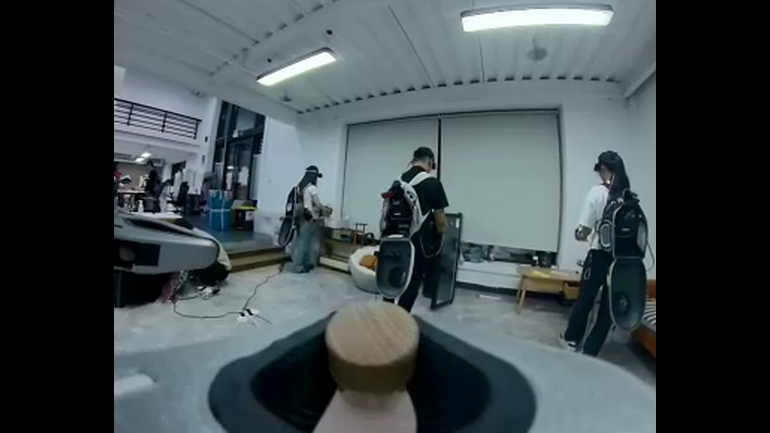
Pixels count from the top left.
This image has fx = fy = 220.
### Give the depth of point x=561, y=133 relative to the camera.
The depth is 266 cm.

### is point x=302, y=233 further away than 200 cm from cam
yep

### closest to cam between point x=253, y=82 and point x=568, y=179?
Point x=568, y=179 is closest.

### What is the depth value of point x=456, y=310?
Estimated at 242 cm.

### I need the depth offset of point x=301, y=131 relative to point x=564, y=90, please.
204 cm behind.

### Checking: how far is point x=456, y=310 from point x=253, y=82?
Roughly 440 cm in a straight line.

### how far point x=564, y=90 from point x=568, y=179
Close to 128 cm.

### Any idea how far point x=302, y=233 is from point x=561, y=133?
About 419 cm apart.

